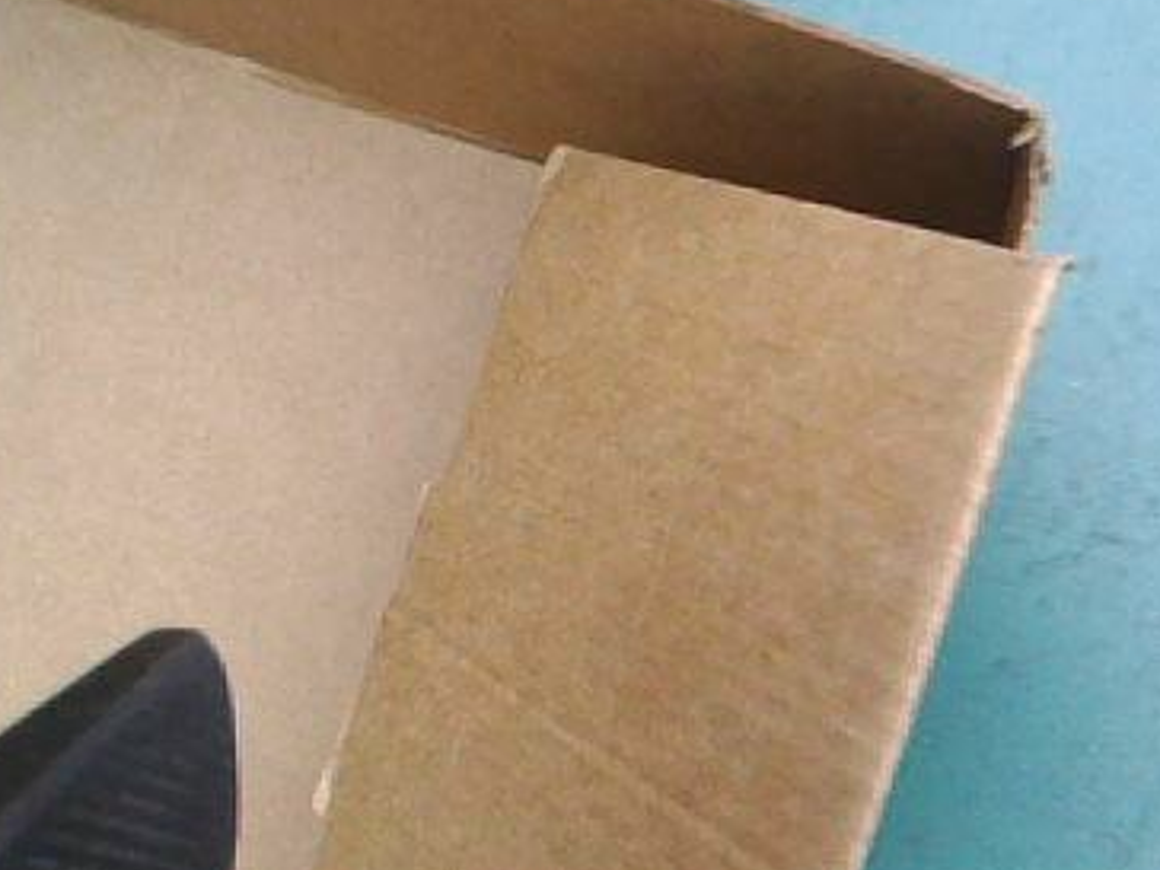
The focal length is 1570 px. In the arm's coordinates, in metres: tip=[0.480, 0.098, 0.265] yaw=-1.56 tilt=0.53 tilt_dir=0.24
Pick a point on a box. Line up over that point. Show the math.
Box: pixel (170, 262)
Spot straight below the gripper: (803, 684)
Error right in the picture ~ -0.143 m
Error up in the picture ~ 0.077 m
Picture right, in the arm's axes = (cos(yaw), sin(yaw)) = (cos(-1.56), sin(-1.56)) = (0.011, -1.000)
Picture up, in the arm's axes = (-sin(yaw), cos(yaw)) = (1.000, 0.011)
Move = error right * picture right + error up * picture up = -0.143 * (0.011, -1.000) + 0.077 * (1.000, 0.011) = (0.075, 0.144) m
Target = tip + move = (0.480, 0.098) + (0.075, 0.144) = (0.555, 0.242) m
Length of the move = sqrt(0.075**2 + 0.144**2) = 0.162 m
Lined up before the move (within 0.02 m)? 0.162 >= 0.02, so no
